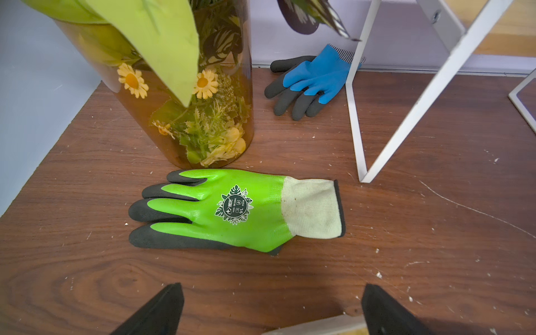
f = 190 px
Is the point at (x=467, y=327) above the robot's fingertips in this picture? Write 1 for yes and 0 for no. 0
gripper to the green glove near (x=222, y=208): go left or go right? left
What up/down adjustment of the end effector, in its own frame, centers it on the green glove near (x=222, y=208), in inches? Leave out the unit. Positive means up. -1.5
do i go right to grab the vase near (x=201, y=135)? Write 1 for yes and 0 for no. 0
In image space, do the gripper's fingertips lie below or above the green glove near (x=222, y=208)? below
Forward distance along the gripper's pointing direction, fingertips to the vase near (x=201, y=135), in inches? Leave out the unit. 5.7
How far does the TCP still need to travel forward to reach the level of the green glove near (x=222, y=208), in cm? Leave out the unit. 11.5
